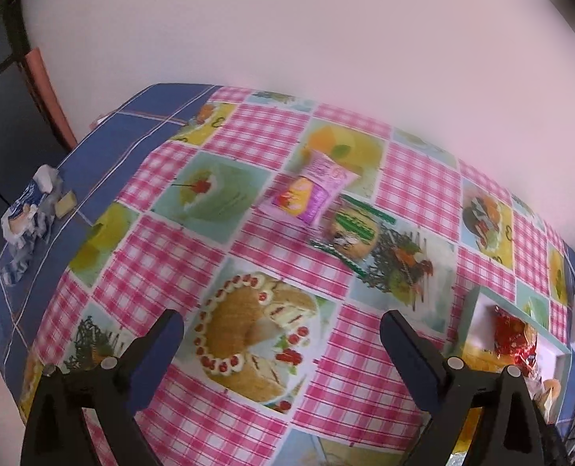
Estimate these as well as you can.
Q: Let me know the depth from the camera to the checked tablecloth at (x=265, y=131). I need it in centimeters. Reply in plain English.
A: Maybe 32.6 centimetres.
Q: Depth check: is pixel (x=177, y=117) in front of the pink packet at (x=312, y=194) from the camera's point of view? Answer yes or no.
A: No.
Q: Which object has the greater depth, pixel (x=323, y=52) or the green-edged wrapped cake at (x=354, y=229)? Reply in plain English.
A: Pixel (x=323, y=52) sits farther back.
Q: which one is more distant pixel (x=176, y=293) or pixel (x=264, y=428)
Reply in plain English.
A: Pixel (x=176, y=293) sits farther back.
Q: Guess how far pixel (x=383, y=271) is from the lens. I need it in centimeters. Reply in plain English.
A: The depth is 22.7 centimetres.
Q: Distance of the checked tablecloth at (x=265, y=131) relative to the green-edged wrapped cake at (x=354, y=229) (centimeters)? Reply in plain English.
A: Around 19.9 centimetres.
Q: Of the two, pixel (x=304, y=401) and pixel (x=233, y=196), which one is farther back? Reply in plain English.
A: That's pixel (x=233, y=196).
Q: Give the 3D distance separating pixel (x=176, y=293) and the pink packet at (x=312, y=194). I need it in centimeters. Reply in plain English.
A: About 16.1 centimetres, straight-line.
